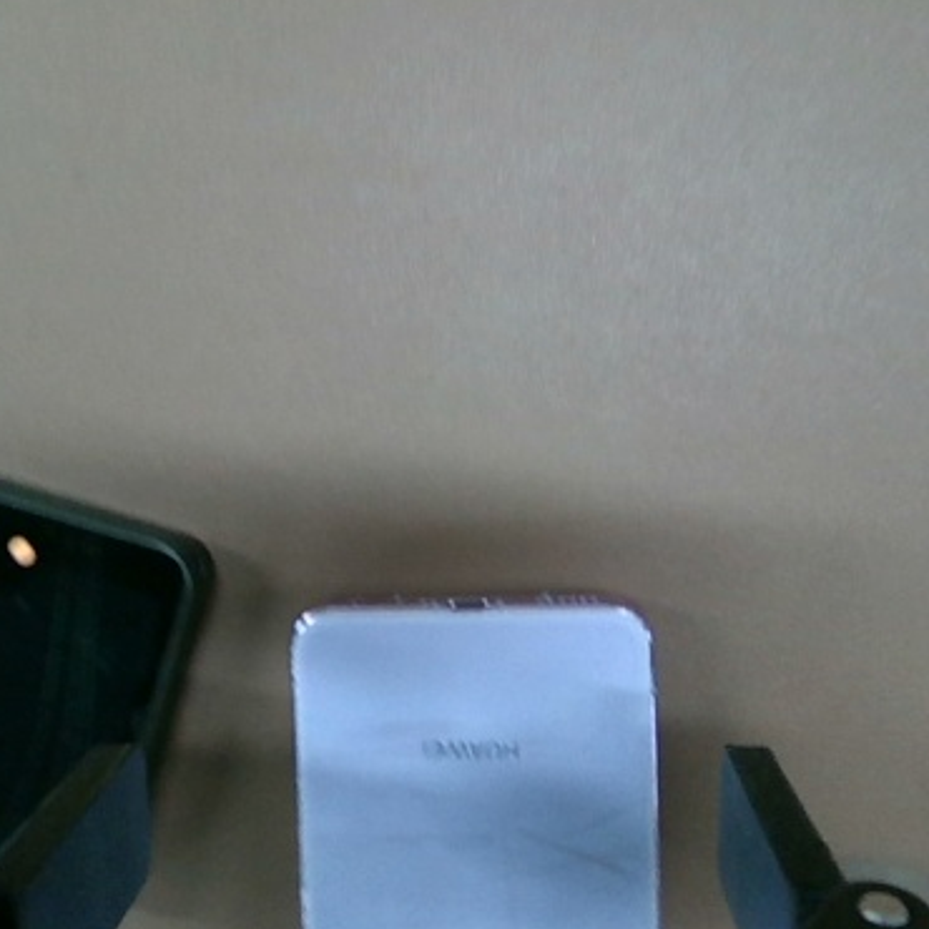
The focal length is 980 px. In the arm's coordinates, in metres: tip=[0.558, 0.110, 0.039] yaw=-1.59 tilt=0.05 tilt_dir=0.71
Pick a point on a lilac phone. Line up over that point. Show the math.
Lilac phone: at (475, 789)
Where the gripper would land: (448, 707)
Error right in the image ≈ 0.005 m
Error up in the image ≈ -0.017 m
Image right, in the arm's axes = (cos(yaw), sin(yaw)) = (cos(-1.59), sin(-1.59)) = (-0.019, -1.000)
Image up, in the arm's axes = (-sin(yaw), cos(yaw)) = (1.000, -0.019)
Move = error right × image right + error up × image up = 0.005 × (-0.019, -1.000) + (-0.017) × (1.000, -0.019) = (-0.017, -0.005) m
Target = tip + move = (0.558, 0.110) + (-0.017, -0.005) = (0.541, 0.105) m
Distance to move = √((-0.017)² + (-0.005)²) = 0.018 m
Lined up to begin with (within 0.02 m)? 0.018 < 0.02, so yes
